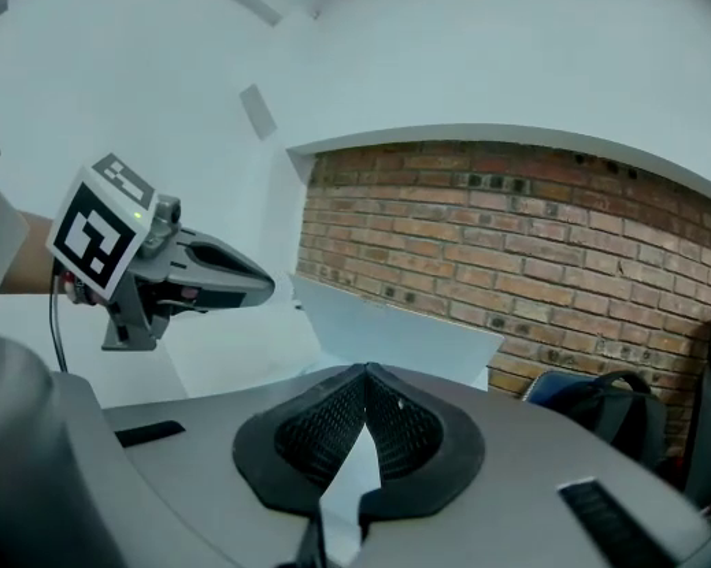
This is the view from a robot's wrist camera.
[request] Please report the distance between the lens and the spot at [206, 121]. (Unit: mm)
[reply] Close to 563 mm.
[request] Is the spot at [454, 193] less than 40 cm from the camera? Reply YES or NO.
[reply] NO
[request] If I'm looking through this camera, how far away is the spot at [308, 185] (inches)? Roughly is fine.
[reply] 36 in from the camera.
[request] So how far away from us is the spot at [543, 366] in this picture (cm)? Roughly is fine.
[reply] About 46 cm.
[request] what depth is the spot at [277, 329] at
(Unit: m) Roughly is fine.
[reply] I'd estimate 0.65 m.
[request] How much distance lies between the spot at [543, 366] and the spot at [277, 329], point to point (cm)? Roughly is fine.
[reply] roughly 83 cm
